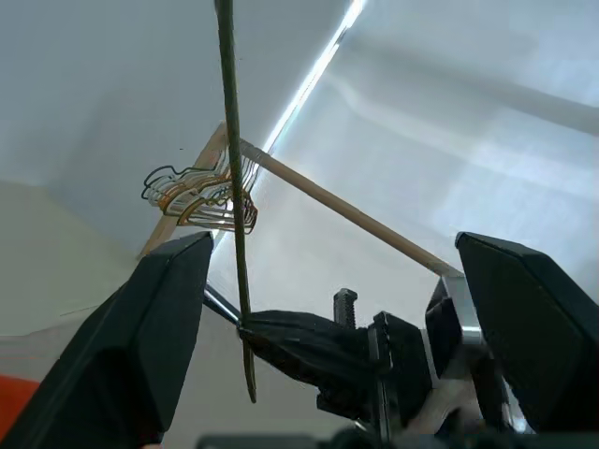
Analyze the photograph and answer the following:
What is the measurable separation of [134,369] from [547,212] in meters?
1.261

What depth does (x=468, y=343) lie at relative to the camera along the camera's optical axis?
12.5 cm

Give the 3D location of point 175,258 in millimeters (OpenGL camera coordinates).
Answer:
(-27, -7, -79)

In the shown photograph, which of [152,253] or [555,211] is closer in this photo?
[152,253]

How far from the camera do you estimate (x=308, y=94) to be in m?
1.376

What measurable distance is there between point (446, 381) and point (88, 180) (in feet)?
2.871

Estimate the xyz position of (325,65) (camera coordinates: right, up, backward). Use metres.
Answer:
(0.095, 0.603, -1.367)

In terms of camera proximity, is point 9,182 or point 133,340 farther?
point 9,182

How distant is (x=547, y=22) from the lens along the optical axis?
1.118 metres

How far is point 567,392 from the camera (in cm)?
6.4

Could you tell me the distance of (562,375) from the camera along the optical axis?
2.55 inches

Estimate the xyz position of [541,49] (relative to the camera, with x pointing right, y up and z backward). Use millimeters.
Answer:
(745, 548, -1119)

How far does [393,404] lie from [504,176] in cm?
117.2

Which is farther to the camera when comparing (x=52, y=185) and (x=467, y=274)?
(x=52, y=185)

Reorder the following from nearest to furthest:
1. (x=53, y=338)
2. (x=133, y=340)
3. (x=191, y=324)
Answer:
(x=133, y=340)
(x=191, y=324)
(x=53, y=338)

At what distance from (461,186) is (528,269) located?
1.195 m

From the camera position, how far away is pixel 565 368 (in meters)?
0.064

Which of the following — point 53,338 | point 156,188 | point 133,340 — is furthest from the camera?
point 156,188

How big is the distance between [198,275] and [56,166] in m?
0.802

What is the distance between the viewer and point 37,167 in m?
0.700

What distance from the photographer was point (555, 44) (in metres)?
1.107

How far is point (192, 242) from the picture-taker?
92 mm

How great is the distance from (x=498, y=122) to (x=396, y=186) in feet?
1.211
